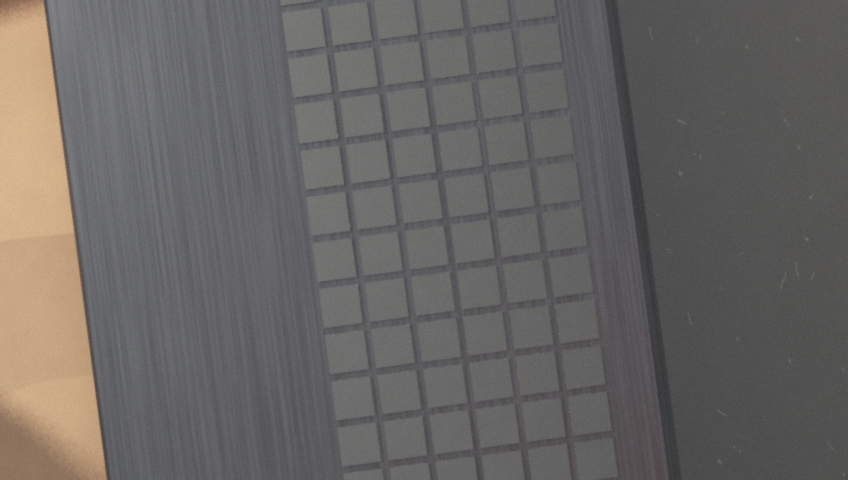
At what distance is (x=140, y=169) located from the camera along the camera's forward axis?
56.8 cm

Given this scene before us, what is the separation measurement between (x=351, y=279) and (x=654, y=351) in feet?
0.42

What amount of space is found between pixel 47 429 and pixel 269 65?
178 millimetres

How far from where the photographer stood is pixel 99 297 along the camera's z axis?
56.7 centimetres

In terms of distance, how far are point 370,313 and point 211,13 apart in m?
0.14

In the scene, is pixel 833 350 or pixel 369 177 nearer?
pixel 833 350

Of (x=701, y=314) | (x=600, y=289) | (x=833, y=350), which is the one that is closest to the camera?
(x=833, y=350)

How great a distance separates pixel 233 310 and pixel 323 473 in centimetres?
7.6

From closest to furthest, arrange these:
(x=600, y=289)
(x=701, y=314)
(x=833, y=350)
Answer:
1. (x=833, y=350)
2. (x=701, y=314)
3. (x=600, y=289)

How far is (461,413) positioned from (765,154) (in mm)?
165

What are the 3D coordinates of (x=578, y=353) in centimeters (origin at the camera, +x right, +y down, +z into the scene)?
(6.3, 4.6, 56.6)

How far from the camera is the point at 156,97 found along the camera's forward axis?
1.863 feet

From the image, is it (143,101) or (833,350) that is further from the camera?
(143,101)

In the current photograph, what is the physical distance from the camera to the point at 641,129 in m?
0.55

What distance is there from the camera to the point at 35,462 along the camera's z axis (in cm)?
57.9

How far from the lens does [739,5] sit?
0.49 metres

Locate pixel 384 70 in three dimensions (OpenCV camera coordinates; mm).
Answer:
(-16, -69, 567)

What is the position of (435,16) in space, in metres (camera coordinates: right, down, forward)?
(0.005, -0.091, 0.567)

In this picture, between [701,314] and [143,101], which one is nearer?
[701,314]

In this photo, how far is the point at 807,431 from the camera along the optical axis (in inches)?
19.12

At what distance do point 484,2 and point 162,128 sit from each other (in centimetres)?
14.2

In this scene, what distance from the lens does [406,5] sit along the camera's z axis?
56.7cm

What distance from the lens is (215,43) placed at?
568 mm
